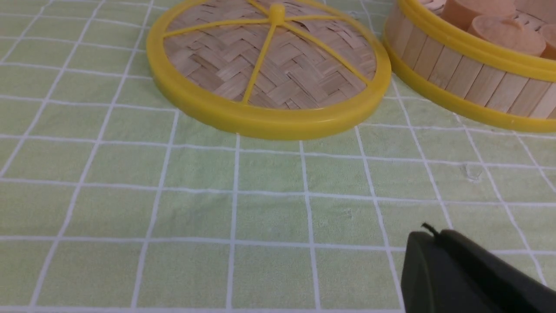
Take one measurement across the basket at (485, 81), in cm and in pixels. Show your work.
Real size: about 6.5 cm
Edge pixels: (451, 110), (489, 42)
Size in pixels = sqrt((489 - 451)^2 + (110 - 42)^2) = 78 px
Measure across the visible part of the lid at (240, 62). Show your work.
Real size: about 21.0 cm
Edge pixels: (148, 57), (390, 72)
Size in pixels = sqrt((390 - 148)^2 + (72 - 57)^2) = 242 px
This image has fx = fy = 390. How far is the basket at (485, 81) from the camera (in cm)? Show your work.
Distance = focal length * real size / size in pixels = 390 * 6.5 / 78 = 32.5 cm
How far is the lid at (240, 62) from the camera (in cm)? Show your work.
Distance = focal length * real size / size in pixels = 390 * 21.0 / 242 = 33.8 cm
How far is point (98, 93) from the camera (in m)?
0.306
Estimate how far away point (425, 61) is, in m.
0.352
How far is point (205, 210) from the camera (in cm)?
24.3
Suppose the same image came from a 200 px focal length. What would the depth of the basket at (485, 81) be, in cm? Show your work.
Distance = focal length * real size / size in pixels = 200 * 6.5 / 78 = 16.7 cm
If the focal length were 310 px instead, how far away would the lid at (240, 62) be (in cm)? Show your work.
Distance = focal length * real size / size in pixels = 310 * 21.0 / 242 = 26.9 cm
